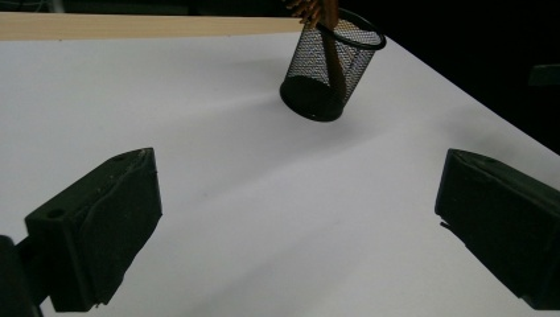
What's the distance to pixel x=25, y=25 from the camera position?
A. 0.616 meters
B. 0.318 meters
B
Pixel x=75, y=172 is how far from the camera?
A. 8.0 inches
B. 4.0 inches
A
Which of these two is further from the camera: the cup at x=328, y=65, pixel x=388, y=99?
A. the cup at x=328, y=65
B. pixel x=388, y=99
B
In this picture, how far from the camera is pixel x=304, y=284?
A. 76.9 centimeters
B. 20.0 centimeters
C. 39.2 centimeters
B
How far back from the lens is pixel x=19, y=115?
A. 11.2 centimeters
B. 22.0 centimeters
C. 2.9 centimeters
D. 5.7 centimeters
B
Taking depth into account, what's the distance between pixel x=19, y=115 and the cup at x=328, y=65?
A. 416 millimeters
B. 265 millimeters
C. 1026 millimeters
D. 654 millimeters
B
